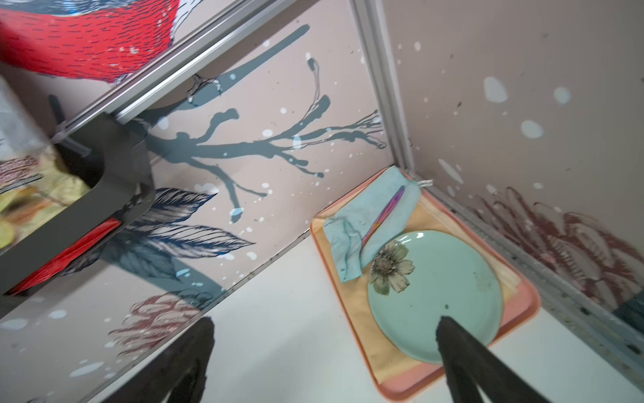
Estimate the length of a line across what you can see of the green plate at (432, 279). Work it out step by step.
Physical size ≈ 19.5 cm
Edges: (374, 316), (492, 271)
Size in the image = √((492 - 374)² + (316 - 271)²) = 126 px
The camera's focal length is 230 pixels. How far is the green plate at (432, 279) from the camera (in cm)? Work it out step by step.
Distance from the camera = focal length · physical size / size in the image = 230 · 19.5 / 126 = 35.6 cm
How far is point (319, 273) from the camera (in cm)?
49.9
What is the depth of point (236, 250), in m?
0.567
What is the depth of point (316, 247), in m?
0.540
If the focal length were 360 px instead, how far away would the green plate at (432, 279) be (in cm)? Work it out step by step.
Distance from the camera = focal length · physical size / size in the image = 360 · 19.5 / 126 = 55.7 cm
